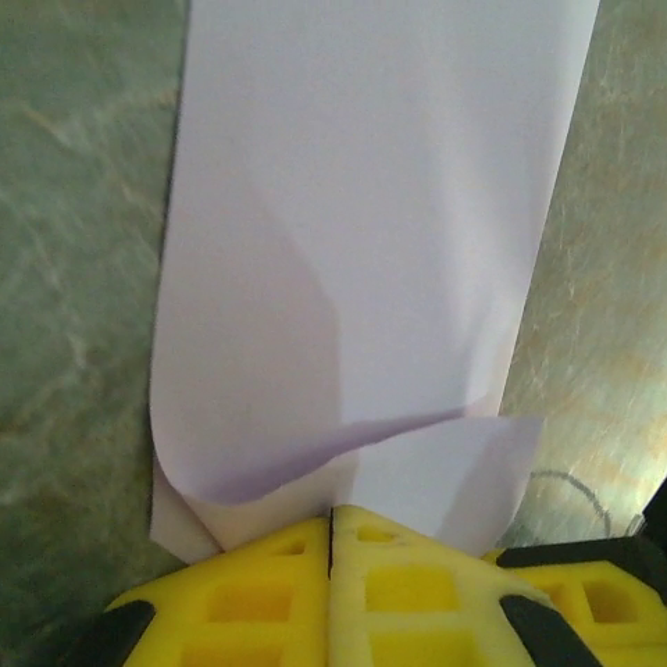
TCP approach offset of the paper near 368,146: 15 mm
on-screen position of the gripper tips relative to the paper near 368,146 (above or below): below
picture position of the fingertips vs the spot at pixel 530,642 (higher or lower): higher
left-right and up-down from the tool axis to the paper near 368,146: right 5 mm; up 62 mm
